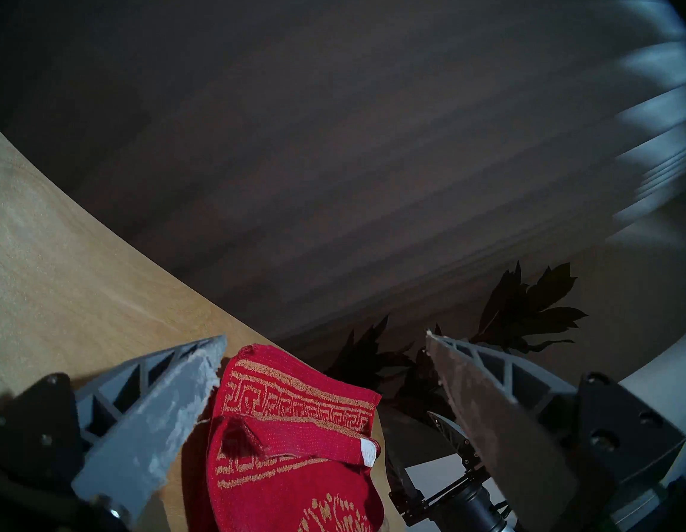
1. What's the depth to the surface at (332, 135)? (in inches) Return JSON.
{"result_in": 27.8}
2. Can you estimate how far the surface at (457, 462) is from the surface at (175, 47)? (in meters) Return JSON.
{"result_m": 1.189}
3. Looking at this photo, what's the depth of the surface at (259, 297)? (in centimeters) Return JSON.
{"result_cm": 111.6}
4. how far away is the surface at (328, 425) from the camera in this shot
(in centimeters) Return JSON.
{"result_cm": 33.2}
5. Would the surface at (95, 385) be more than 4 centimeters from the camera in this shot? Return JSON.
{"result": true}
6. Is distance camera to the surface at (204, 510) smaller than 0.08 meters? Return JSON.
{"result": false}
